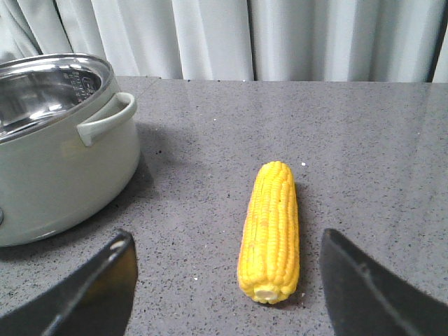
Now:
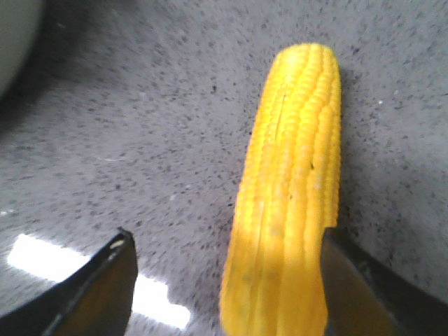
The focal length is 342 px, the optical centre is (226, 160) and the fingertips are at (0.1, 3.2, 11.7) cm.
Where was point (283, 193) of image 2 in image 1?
[267, 210]
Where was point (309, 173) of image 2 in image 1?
[278, 203]
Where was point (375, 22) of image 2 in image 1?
[313, 164]
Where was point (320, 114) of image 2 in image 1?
[282, 183]
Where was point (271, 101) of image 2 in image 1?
[258, 183]
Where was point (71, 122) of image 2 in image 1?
[147, 216]
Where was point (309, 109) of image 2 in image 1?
[276, 181]
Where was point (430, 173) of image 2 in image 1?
[355, 224]
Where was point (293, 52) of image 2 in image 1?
[267, 164]
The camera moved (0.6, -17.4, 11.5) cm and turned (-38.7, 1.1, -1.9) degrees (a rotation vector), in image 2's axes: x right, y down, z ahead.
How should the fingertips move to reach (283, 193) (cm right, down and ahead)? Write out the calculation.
In image 1: (267, 210)
Lens distortion: small
Corrected for the turn = (267, 210) rotated by (38.7, -1.1, 1.9) degrees = (268, -39)
Disparity in y = -39 - 193 = -232 px
Pixels from centre = -39 - 160 = -199 px
Depth = (focal length · move down - pixels from centre · move ahead) / disparity = (342 · (-17.4) - (-199) · 11.5) / (-232) = (-5950.8 - (-2288.5)) / (-232) = -3662.3 / (-232) = 15.8 cm
Right of the camera = (x - centre x) · depth / focal length = (283 - 226) · 15.8 / 342 = 2.6 cm
Down from the camera = (y - centre y) · depth / focal length = (193 - 160) · 15.8 / 342 = 1.5 cm
Offset = (right, down, depth) - fingertips = (2.6, 1.5, 15.8) - (0.1, 3.2, 11.7) = (2.5, -1.7, 4.1) cm
Is that point where the fingertips would close? no
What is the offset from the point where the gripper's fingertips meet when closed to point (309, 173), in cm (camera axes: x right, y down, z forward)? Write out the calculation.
In image 1: (278, 203)
Lens distortion: small
Corrected for the turn = (278, 203) rotated by (38.7, -1.1, 1.9) degrees = (282, -47)
Disparity in y = -47 - 173 = -220 px
Pixels from centre = -47 - 160 = -207 px
Depth = (focal length · move down - pixels from centre · move ahead) / disparity = (342 · (-17.4) - (-207) · 11.5) / (-220) = (-5950.8 - (-2380.5)) / (-220) = -3570.3 / (-220) = 16.2 cm
Right of the camera = (x - centre x) · depth / focal length = (309 - 226) · 16.2 / 342 = 3.9 cm
Down from the camera = (y - centre y) · depth / focal length = (173 - 160) · 16.2 / 342 = 0.6 cm
Offset = (right, down, depth) - fingertips = (3.9, 0.6, 16.2) - (0.1, 3.2, 11.7) = (3.8, -2.6, 4.5) cm
Is that point where the fingertips would close? no
